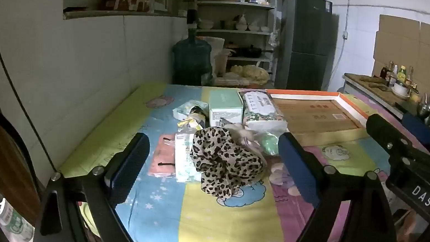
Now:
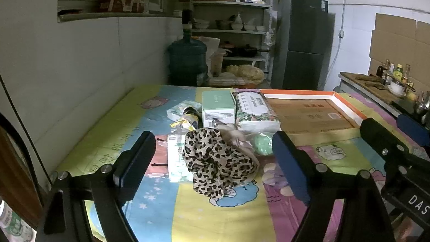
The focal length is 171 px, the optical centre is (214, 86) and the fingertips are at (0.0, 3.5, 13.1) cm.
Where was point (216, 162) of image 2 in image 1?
[225, 161]
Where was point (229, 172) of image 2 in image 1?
[238, 172]
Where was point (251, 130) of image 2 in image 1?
[258, 129]
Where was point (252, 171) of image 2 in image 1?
[261, 170]
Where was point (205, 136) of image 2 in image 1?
[214, 135]
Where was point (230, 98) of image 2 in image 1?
[237, 97]
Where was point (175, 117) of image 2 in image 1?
[182, 116]
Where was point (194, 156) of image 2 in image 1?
[202, 155]
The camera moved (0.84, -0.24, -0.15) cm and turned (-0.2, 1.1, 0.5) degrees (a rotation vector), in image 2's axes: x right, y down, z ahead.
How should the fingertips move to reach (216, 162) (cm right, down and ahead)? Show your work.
Same point in image 1: (225, 161)
Lens distortion: small
Corrected for the turn = (225, 161) rotated by (0.2, -1.1, -0.5) degrees = (222, 160)
Parallax in x = 222 - 216 = 6 px, too small to triangulate
Depth ≈ 21.4 cm
Right of the camera ≈ 0.3 cm
Down from the camera ≈ 10.2 cm
From the fingertips = (right, down, depth) - fingertips = (0.3, 10.2, 21.4) - (0.0, 3.5, 13.1) = (0.3, 6.7, 8.3) cm
Between the fingers? no
